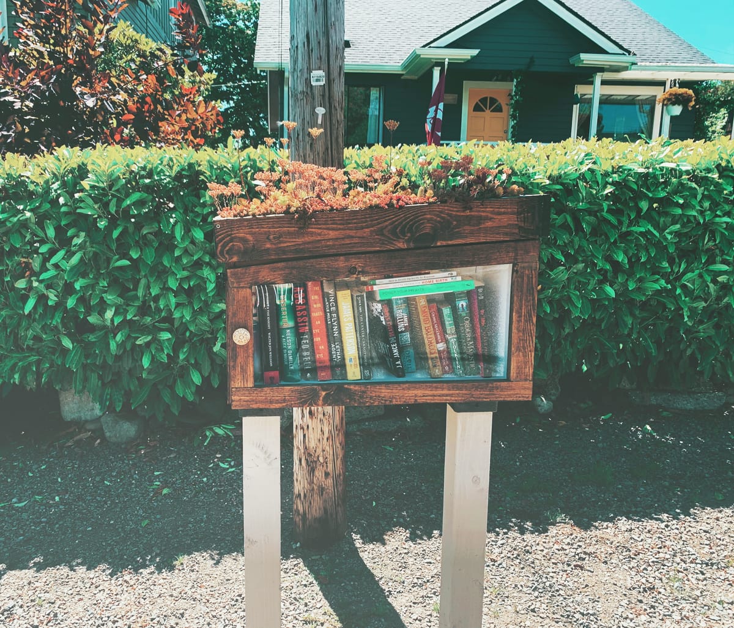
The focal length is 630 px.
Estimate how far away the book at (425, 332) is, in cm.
212.9
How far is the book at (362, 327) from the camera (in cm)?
210.4
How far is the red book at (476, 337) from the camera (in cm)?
212.9
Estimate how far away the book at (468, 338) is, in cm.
213.5
